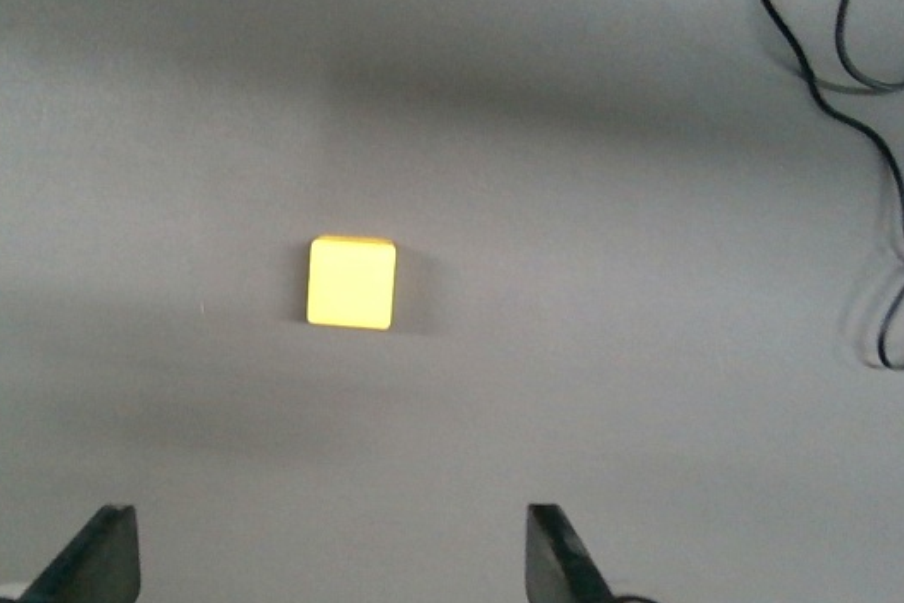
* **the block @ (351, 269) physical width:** 4.8cm
